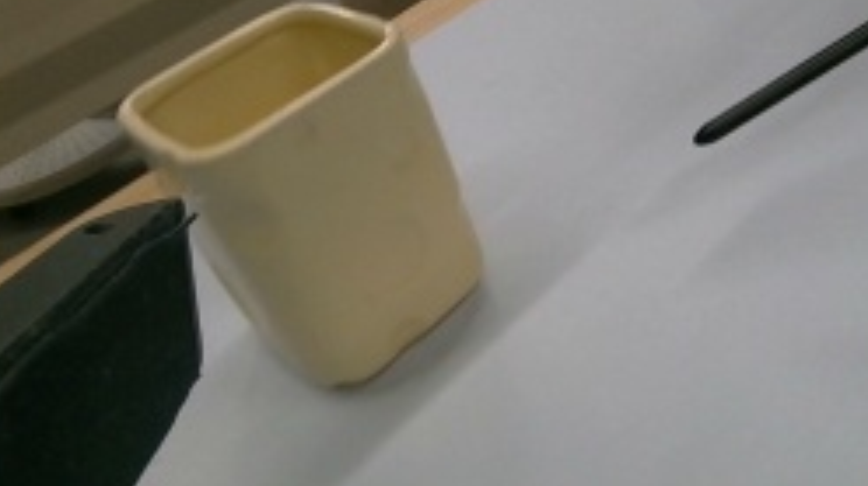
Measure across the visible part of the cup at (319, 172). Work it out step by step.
Actual span ≈ 12.8 cm
Edge pixels: (232, 33), (418, 332)
Span in pixels = √((418 − 232)² + (332 − 33)²) = 352 px
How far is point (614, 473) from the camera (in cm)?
21.7
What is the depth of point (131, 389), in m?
0.08
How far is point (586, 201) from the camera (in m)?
0.32
